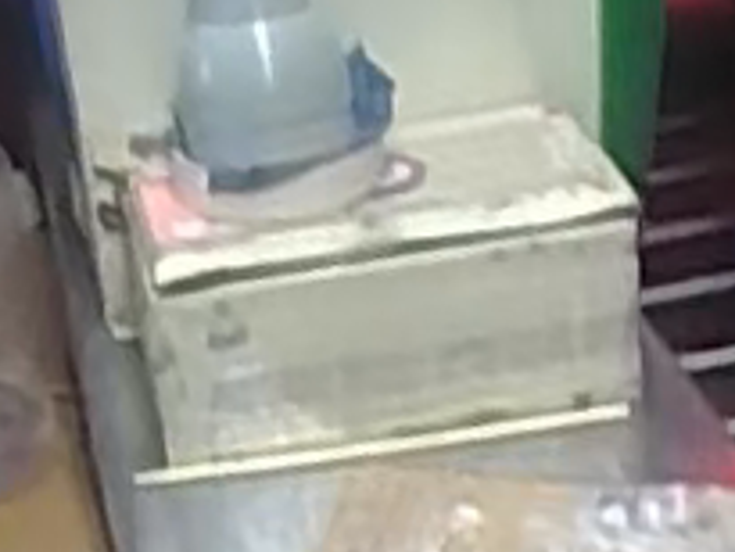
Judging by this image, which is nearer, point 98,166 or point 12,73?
point 98,166

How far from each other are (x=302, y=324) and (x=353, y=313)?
0.067 feet

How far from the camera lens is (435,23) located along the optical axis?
1.003 metres

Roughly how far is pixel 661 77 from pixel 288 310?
412 mm

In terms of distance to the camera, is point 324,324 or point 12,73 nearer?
point 324,324

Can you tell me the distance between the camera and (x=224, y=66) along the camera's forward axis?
81.8 centimetres

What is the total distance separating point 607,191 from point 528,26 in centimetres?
19.4

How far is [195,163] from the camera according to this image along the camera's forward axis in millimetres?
835

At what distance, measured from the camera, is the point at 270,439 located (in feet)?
2.704

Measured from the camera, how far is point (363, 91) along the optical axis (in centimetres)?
84.9

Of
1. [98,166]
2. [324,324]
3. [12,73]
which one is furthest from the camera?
[12,73]

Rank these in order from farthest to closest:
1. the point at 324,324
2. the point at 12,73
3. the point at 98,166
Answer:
the point at 12,73 → the point at 98,166 → the point at 324,324

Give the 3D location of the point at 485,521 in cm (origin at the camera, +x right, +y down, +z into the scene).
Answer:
(4.4, 9.1, 78.5)

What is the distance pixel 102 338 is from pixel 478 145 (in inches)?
7.72

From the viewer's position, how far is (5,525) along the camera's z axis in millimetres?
979

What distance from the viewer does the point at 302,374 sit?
819mm

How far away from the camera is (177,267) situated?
2.692 feet

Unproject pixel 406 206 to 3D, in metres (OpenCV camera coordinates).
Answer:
(0.016, -0.027, 0.830)

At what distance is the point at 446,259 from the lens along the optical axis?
81.3 centimetres

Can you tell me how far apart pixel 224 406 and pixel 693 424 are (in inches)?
7.81

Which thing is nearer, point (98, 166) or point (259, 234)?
point (259, 234)

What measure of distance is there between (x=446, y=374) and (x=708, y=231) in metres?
0.272

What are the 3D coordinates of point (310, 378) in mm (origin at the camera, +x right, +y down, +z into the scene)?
(-22, 40, 821)
